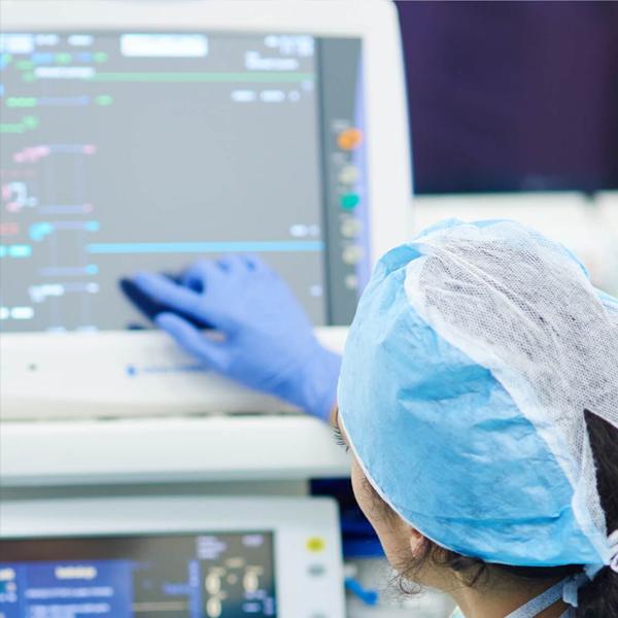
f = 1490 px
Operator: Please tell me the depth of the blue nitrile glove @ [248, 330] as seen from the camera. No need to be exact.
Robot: about 1.3 m
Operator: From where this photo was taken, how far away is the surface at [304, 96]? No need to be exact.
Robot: about 1.4 m
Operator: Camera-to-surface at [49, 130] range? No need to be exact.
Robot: about 1.3 m
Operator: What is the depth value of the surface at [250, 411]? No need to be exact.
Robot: about 1.3 m
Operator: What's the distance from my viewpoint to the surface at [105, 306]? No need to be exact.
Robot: about 1.3 m
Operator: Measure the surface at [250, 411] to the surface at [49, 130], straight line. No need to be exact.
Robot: about 0.3 m
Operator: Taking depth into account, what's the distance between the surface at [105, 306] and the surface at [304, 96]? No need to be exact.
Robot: about 0.3 m
